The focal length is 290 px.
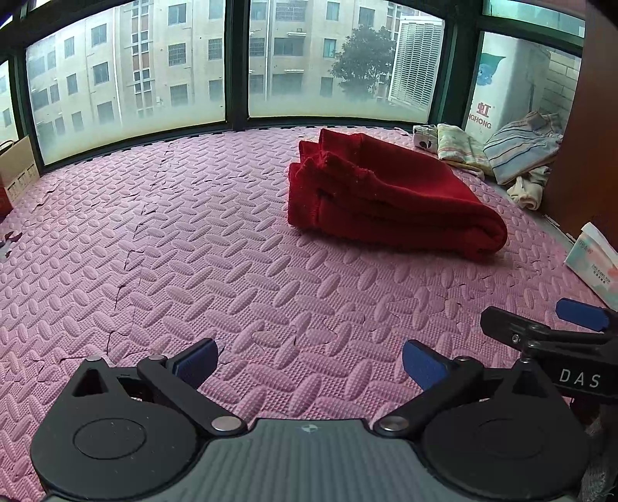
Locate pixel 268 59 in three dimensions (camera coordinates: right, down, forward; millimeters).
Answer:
(-102, -512, 547)

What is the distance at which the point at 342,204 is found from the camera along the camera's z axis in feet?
0.91

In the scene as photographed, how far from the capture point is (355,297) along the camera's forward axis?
0.24 metres

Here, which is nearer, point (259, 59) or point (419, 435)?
point (419, 435)

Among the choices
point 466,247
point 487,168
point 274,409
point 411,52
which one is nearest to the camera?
point 274,409

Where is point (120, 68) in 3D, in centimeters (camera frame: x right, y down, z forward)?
(-45.5, -48.7, 44.0)

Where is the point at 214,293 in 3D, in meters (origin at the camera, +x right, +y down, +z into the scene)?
(-0.082, 0.018, 0.237)

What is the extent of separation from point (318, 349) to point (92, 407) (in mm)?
163

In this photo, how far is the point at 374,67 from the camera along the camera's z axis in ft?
2.05

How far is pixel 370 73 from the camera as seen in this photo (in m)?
0.64

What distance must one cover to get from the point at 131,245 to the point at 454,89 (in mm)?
902

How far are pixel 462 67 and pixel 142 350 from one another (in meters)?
0.98

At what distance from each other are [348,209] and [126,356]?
0.24 m

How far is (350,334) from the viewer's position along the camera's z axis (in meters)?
0.21

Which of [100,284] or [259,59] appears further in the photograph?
[259,59]

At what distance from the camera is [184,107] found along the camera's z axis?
1.888 feet

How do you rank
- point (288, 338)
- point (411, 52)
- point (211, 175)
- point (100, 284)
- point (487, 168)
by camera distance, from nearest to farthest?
point (288, 338) → point (100, 284) → point (211, 175) → point (487, 168) → point (411, 52)

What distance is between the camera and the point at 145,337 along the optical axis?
19.7 cm

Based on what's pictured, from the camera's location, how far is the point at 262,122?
643 mm

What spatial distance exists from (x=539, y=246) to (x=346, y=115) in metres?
0.60

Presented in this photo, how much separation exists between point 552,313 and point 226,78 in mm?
751

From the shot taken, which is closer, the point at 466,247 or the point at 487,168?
the point at 466,247

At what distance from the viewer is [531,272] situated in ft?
0.92
